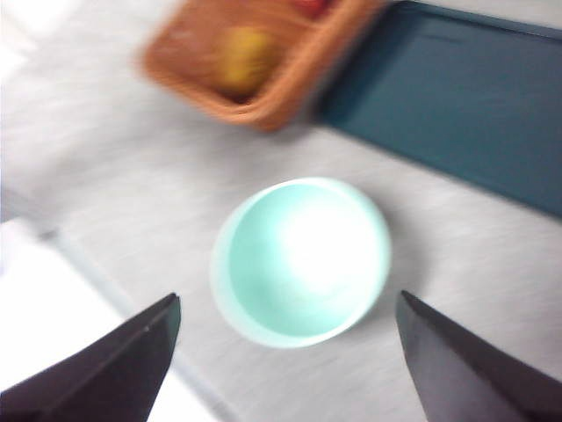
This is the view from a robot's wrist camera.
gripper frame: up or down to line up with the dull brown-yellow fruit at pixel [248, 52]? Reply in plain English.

It's up in the gripper's frame.

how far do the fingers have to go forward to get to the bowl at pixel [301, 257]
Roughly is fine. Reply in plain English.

0.19 metres or so.

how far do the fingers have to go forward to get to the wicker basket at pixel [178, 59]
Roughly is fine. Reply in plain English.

0.38 metres or so.

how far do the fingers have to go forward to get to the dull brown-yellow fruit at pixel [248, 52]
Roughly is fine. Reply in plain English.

0.31 metres or so.

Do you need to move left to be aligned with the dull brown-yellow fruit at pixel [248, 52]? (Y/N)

Y

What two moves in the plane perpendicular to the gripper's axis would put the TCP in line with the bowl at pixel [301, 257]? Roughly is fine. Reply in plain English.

To line the gripper up with the bowl at pixel [301, 257] in its own frame, it should move 0.01 metres to the right and 0.08 metres down.

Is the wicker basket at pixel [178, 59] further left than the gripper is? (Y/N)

Y

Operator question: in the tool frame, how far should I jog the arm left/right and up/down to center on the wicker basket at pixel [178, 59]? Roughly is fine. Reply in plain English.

The gripper should go 0.12 metres to the left and 0.07 metres up.

